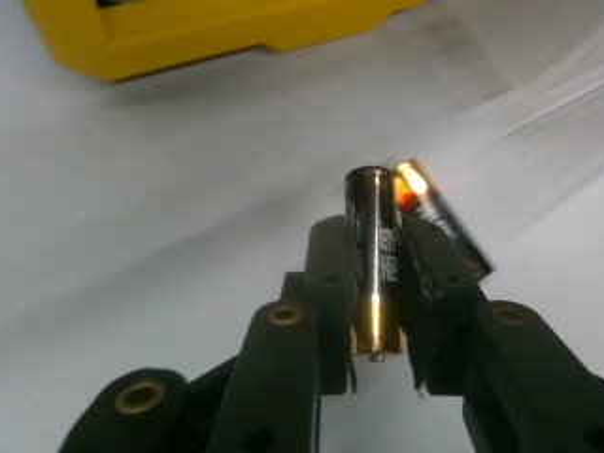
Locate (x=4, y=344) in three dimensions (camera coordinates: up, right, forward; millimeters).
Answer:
(-32, -80, 117)

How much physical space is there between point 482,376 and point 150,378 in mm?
53

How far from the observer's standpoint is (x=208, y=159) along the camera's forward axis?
0.488 feet

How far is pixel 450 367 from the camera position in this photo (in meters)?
0.074

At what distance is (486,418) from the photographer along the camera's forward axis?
0.065 m

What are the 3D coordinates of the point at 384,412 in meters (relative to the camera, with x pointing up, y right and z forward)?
(-0.057, 0.025, 0.124)

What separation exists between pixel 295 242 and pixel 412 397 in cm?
6.3

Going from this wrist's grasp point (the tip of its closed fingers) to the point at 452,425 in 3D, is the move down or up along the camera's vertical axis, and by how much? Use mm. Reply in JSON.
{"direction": "down", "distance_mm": 55}

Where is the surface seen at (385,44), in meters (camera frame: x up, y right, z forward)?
(0.084, 0.039, 0.187)

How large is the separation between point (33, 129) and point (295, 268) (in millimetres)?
99

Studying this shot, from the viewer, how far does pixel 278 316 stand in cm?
7.2

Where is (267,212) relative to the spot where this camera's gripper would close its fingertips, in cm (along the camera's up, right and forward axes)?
(1.2, -3.1, 3.2)

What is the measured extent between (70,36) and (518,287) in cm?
17.0

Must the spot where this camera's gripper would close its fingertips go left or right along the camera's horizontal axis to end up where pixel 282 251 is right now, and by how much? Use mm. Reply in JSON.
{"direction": "left", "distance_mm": 25}

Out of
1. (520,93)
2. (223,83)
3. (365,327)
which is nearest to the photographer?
(365,327)

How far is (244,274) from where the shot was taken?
134mm

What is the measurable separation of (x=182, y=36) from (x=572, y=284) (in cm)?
17.1

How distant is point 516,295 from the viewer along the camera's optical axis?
0.481 feet

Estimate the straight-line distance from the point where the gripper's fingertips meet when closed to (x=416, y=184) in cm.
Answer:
4.6

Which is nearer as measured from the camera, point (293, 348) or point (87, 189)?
point (293, 348)

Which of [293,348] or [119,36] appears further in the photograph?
[119,36]

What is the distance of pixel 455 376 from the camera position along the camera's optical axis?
0.246 feet

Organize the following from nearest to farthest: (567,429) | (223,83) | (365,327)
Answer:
(567,429) → (365,327) → (223,83)

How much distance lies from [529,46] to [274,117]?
3.87 inches

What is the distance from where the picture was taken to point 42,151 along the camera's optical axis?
14.0 cm

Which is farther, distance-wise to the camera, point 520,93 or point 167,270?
point 520,93

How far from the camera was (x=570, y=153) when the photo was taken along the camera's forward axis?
179mm
